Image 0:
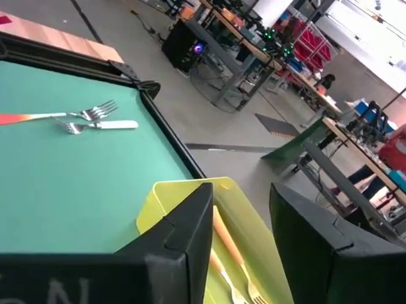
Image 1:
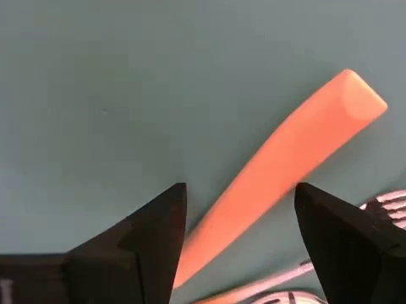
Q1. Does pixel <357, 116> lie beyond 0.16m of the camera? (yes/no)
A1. No.

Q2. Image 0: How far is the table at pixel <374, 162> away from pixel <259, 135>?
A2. About 1.48m.

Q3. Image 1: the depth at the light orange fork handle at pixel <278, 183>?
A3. About 0.11m.

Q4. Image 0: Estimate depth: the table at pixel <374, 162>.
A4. About 2.51m.

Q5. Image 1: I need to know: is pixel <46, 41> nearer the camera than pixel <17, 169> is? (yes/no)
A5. Yes.

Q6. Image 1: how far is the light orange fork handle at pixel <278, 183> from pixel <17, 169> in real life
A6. About 0.10m.

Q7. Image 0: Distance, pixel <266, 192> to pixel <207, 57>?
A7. About 1.99m.

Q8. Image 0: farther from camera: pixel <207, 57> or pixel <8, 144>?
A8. Pixel <207, 57>.

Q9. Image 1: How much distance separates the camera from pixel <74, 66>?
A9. About 0.10m.

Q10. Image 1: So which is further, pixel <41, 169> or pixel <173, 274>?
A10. Pixel <41, 169>.

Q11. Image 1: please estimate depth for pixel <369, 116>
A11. About 0.09m.

